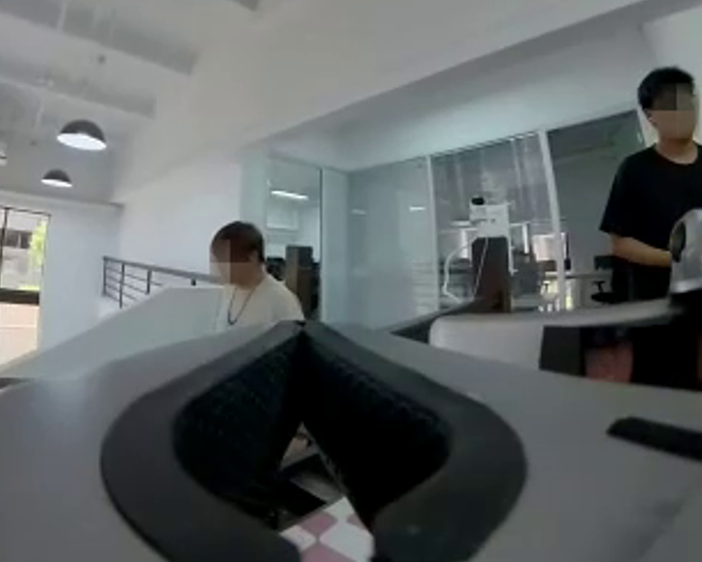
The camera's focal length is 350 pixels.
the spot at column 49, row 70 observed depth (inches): 120
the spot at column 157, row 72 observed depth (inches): 142
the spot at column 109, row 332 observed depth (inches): 67
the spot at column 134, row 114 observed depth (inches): 168
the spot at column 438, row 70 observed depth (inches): 65
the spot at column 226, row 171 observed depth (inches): 137
